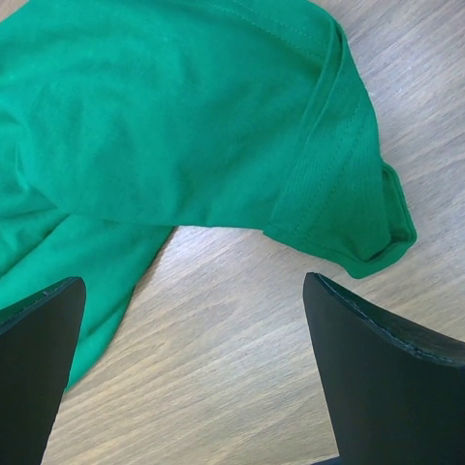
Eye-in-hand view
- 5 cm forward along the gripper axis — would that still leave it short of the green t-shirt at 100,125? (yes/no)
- Yes.
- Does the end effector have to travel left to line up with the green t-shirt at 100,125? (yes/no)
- Yes.
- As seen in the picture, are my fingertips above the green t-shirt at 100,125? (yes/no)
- No.
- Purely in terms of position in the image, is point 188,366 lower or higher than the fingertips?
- Lower.
